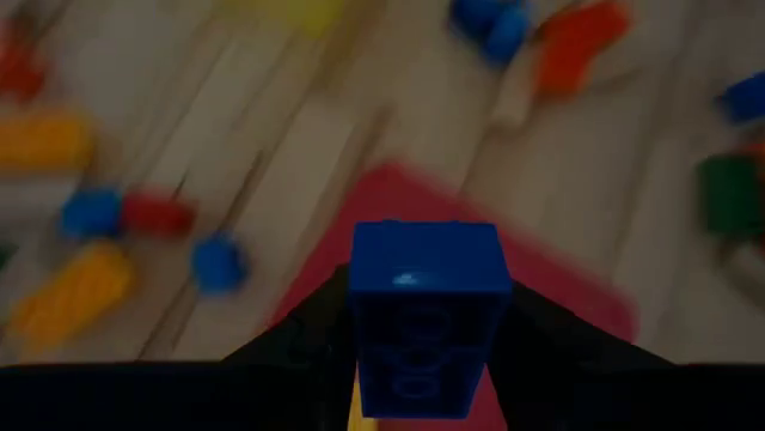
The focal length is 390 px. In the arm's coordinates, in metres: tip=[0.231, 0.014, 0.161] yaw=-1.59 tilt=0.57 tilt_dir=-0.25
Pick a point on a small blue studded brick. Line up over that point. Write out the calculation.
Small blue studded brick: pixel (427, 304)
Spot straight below the gripper: (420, 286)
Gap right in the image ≈ -0.005 m
Gap up in the image ≈ -0.004 m
Image right, in the arm's axes = (cos(yaw), sin(yaw)) = (cos(-1.59), sin(-1.59)) = (-0.019, -1.000)
Image up, in the arm's axes = (-sin(yaw), cos(yaw)) = (1.000, -0.019)
Move = gap right × image right + gap up × image up = -0.005 × (-0.019, -1.000) + (-0.004) × (1.000, -0.019) = (-0.004, 0.005) m
Goal = tip + move = (0.231, 0.014) + (-0.004, 0.005) = (0.227, 0.019) m
Distance to move = √((-0.004)² + 0.005²) = 0.006 m
Lined up before moving (within 0.02 m)? 0.006 < 0.02, so yes
